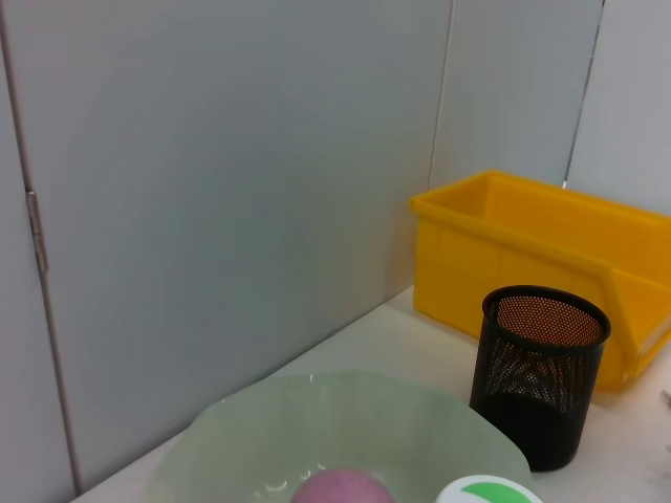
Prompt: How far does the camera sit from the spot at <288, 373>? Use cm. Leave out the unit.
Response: 53.7

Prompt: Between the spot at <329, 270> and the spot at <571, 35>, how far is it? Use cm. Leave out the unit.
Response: 48.8

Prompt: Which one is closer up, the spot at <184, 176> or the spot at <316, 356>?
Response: spot at <184, 176>

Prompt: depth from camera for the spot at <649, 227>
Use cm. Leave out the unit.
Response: 57.4

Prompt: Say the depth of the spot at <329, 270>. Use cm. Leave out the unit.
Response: 56.1

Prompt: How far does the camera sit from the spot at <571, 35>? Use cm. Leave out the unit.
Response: 80.8

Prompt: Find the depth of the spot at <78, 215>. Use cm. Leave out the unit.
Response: 35.9

